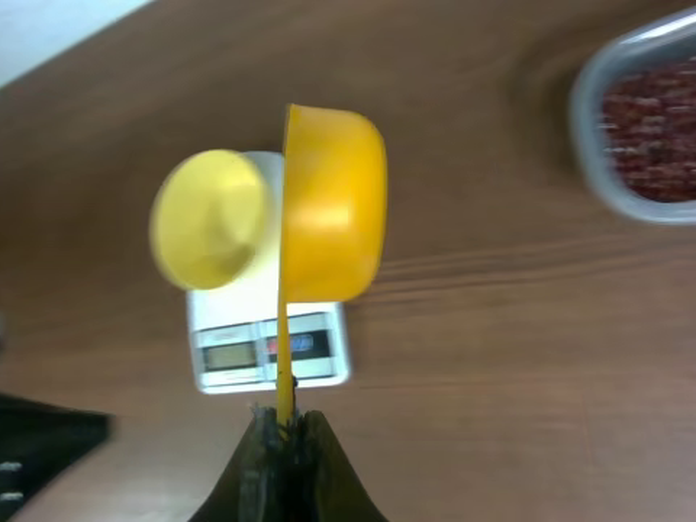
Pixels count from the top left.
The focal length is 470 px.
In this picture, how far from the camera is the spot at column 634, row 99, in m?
Roughly 0.312 m.
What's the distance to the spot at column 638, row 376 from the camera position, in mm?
That's 335 mm.
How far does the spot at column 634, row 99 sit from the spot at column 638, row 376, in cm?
About 18.0 cm apart.
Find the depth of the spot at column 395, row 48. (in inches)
About 17.2 in from the camera.
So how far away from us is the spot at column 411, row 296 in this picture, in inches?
Depth: 15.7 in.
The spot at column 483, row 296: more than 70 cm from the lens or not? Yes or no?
no
